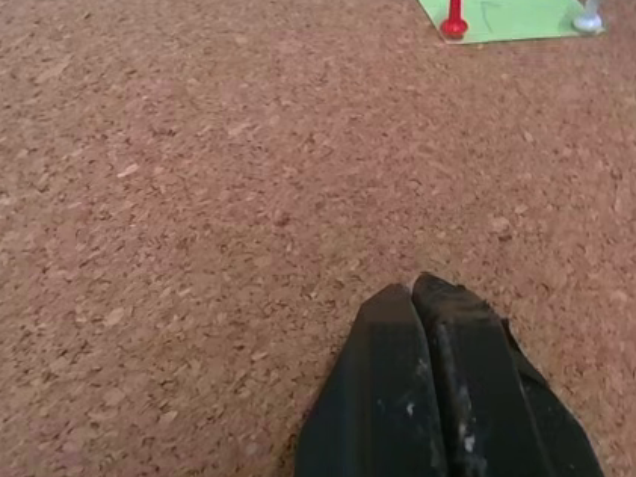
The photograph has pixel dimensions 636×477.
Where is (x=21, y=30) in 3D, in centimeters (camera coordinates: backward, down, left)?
(-16.0, -5.4, 7.6)

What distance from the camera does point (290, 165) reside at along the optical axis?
0.129 m

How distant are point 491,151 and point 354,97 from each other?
3.6cm

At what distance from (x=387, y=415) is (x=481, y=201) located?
0.232ft

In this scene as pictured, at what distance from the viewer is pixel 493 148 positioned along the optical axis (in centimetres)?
13.4

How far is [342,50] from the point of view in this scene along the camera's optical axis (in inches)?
6.20

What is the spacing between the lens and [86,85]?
0.145m

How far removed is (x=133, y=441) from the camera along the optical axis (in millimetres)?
90

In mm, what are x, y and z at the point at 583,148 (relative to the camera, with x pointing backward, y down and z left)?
(-135, -21, -62)

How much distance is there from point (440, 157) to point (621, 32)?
8.6 cm

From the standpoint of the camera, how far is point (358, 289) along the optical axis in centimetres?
10.8

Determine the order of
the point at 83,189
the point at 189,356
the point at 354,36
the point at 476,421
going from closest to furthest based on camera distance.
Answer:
the point at 476,421, the point at 189,356, the point at 83,189, the point at 354,36

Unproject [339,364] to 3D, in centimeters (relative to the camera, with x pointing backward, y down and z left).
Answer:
(-8.1, 1.7, -0.3)

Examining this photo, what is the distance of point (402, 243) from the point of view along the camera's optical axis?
11.5cm

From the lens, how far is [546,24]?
0.557 ft

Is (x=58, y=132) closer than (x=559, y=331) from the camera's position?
No

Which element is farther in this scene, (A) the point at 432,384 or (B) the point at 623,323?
(B) the point at 623,323

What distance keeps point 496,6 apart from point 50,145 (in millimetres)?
128

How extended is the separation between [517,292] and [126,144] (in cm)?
8.8

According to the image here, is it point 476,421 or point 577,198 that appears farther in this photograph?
point 577,198

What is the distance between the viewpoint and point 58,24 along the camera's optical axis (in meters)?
0.162

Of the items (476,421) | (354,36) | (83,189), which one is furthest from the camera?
(354,36)

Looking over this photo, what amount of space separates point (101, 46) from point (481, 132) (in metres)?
0.098
